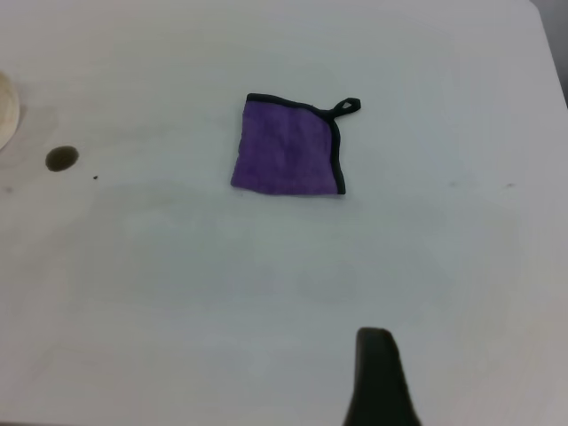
| lens-to-surface at <503, 410> distance (centimeters) | 44.6 |
| the surface at <348, 142> range from camera (centimeters) | 57.9 |
| measured depth of the surface at <119, 50> (centimeters) | 64.2 |
